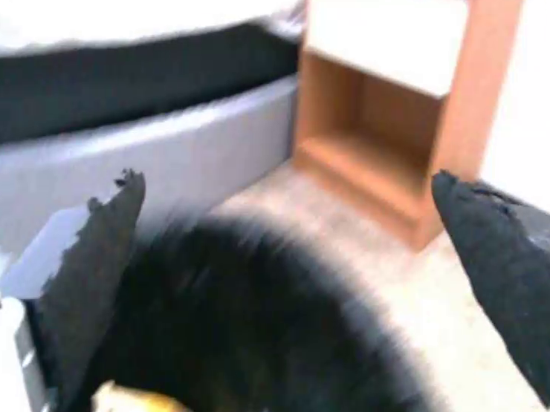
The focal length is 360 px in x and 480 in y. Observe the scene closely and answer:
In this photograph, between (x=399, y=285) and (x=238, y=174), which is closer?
(x=399, y=285)

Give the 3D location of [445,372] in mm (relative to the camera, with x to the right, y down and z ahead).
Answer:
(276, 203, 604)

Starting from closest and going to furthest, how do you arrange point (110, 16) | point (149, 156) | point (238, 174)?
1. point (110, 16)
2. point (149, 156)
3. point (238, 174)

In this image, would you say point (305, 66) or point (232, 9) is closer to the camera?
point (232, 9)

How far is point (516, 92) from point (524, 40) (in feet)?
0.303

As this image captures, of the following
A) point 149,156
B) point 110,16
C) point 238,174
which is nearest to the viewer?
point 110,16

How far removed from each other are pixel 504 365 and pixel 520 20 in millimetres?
601

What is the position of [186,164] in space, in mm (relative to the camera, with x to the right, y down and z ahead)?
(-201, -70, 804)

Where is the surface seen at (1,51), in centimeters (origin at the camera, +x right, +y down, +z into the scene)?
(-42.8, -18.1, 53.8)

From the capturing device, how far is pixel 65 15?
566 mm

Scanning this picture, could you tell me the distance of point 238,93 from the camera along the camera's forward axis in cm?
90.3

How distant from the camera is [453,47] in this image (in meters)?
0.679

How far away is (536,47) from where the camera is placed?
2.793 ft

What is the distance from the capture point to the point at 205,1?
2.401ft

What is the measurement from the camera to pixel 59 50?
1.962 ft

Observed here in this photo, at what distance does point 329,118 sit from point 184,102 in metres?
0.472

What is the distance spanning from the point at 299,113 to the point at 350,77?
0.734ft

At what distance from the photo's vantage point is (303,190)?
969 millimetres

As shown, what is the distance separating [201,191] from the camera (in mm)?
859

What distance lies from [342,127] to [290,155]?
18.7 cm

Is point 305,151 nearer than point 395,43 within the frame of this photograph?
No

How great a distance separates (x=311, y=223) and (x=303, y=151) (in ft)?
0.705

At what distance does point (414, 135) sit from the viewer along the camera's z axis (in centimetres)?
109.0
